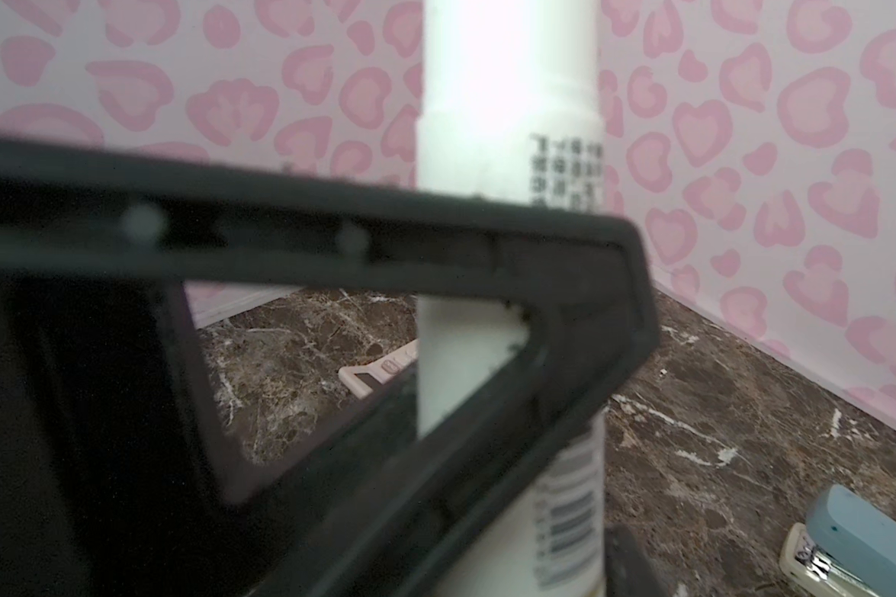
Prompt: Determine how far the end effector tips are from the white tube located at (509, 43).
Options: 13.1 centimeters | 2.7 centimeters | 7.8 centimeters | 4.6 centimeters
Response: 7.8 centimeters

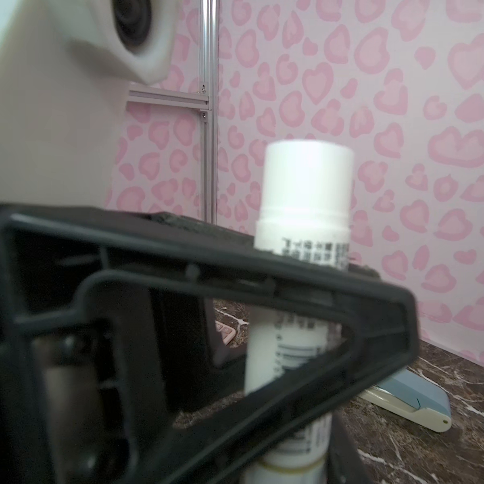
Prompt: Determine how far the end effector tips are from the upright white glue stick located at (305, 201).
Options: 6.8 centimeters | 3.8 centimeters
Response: 6.8 centimeters

